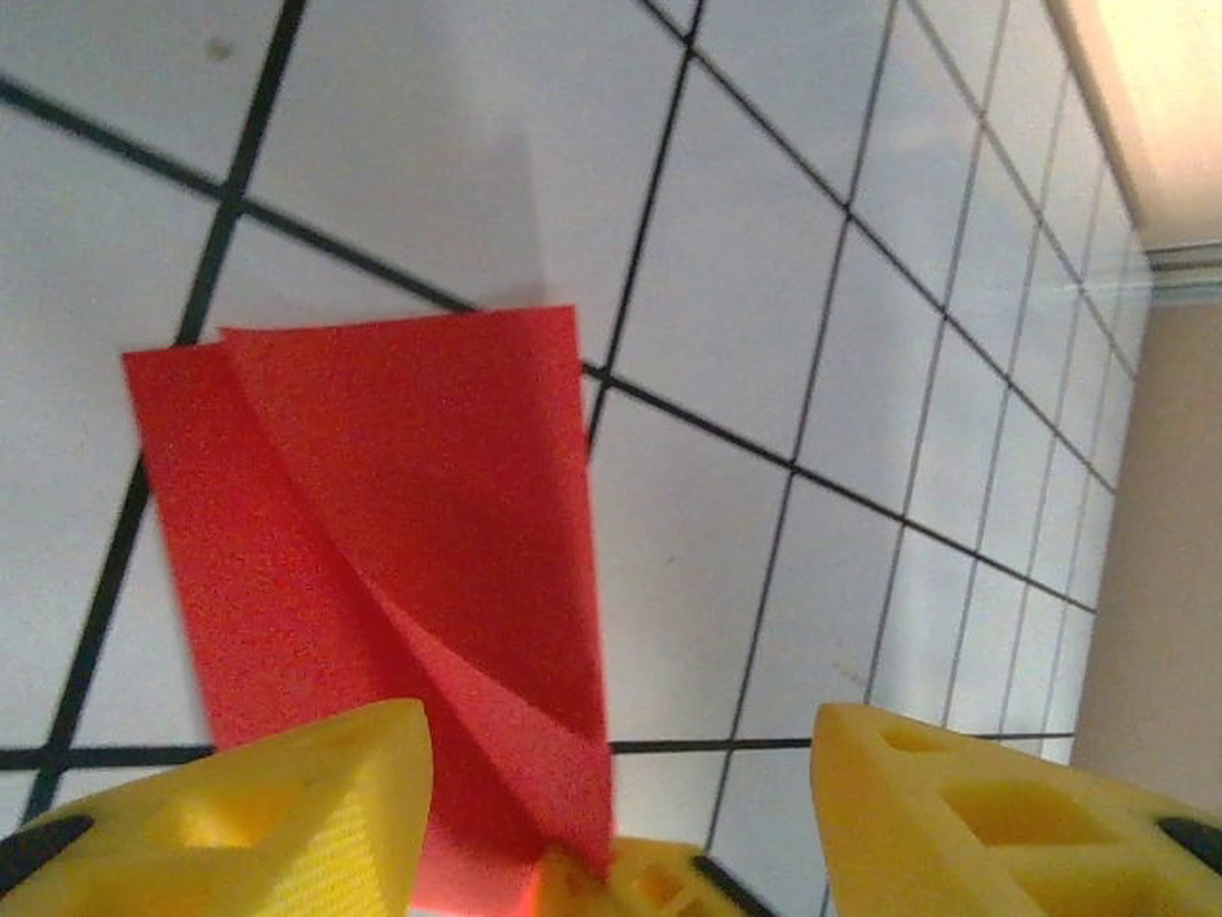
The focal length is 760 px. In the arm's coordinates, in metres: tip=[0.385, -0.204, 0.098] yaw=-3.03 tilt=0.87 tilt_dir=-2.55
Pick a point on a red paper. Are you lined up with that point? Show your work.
Red paper: pixel (371, 486)
Going straight down, the gripper lands at: (310, 603)
Offset right in the picture ≈ 0.014 m
Offset up in the picture ≈ 0.023 m
Picture right, in the arm's axes = (cos(yaw), sin(yaw)) = (cos(-3.03), sin(-3.03)) = (-0.994, -0.111)
Picture up, in the arm's axes = (-sin(yaw), cos(yaw)) = (0.111, -0.994)
Move = offset right × picture right + offset up × picture up = 0.014 × (-0.994, -0.111) + 0.023 × (0.111, -0.994) = (-0.011, -0.024) m
Target = tip + move = (0.385, -0.204) + (-0.011, -0.024) = (0.374, -0.228) m
Length of the move = √((-0.011)² + (-0.024)²) = 0.026 m
Lined up (within 0.02 m)? 0.026 ≥ 0.02, so no
